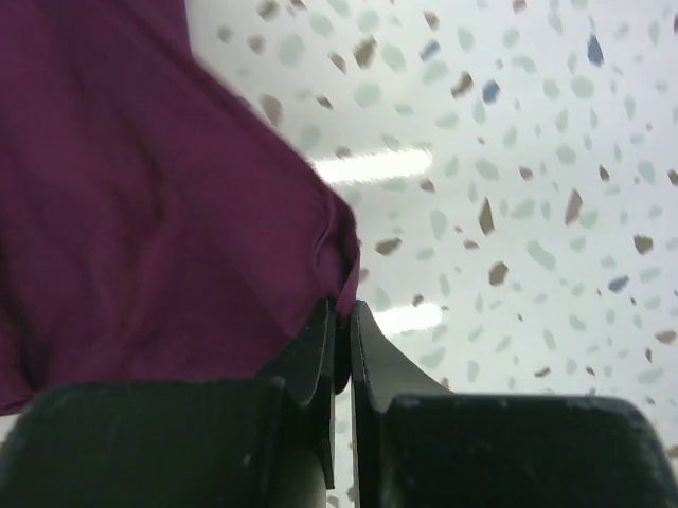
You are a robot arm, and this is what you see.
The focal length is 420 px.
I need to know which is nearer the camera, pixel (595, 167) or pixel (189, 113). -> Pixel (189, 113), by the look of it.
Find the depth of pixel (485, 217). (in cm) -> The depth is 31.4 cm.
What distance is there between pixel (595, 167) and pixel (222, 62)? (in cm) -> ~28.6 cm
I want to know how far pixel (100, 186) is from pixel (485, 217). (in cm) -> Looks like 26.0 cm.
